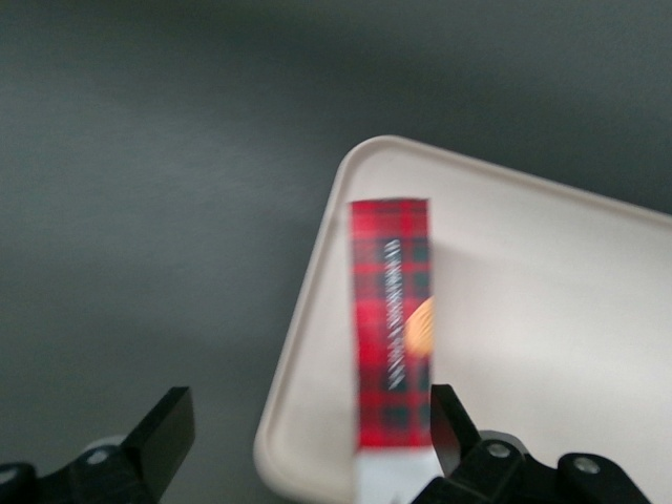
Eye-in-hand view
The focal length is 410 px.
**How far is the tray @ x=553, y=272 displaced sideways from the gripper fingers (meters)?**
0.169 meters right

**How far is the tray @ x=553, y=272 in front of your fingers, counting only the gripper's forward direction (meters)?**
0.136 meters

